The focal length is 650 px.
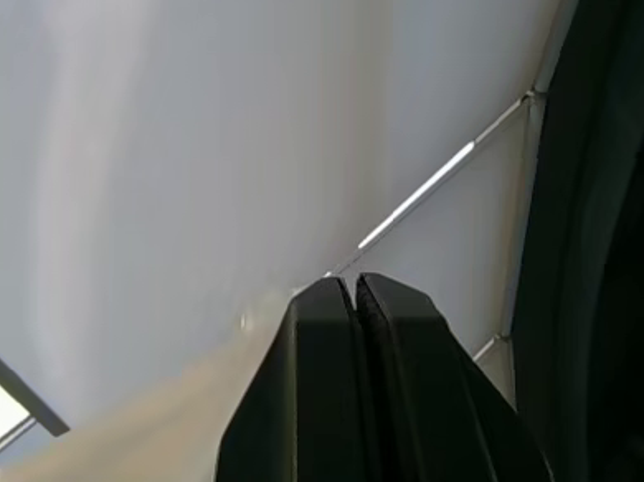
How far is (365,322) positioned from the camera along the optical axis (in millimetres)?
83

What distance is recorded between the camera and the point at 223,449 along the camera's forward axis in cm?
7.0

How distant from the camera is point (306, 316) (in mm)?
82

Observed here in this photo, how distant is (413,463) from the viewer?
2.48 inches

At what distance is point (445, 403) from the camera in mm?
69

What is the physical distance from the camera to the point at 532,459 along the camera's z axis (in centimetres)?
6.7

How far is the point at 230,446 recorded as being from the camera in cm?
6.9

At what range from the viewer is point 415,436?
2.55 inches

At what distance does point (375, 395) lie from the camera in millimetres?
73
